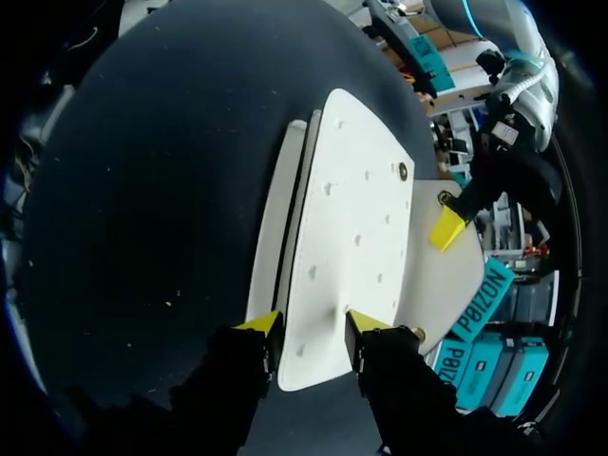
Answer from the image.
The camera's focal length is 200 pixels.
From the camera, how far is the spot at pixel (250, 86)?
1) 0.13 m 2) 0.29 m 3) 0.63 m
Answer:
1) 0.13 m
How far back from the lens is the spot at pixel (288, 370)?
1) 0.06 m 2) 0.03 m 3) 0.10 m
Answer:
3) 0.10 m
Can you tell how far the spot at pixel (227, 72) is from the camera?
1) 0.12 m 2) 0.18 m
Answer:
1) 0.12 m
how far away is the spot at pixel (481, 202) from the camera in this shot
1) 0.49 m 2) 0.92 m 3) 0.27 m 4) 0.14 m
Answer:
4) 0.14 m
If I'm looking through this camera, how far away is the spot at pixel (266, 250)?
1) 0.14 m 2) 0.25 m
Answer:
1) 0.14 m
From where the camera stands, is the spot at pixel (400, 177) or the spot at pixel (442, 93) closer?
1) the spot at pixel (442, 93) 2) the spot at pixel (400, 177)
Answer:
2) the spot at pixel (400, 177)
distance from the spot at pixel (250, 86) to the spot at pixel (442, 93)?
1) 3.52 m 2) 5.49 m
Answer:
1) 3.52 m
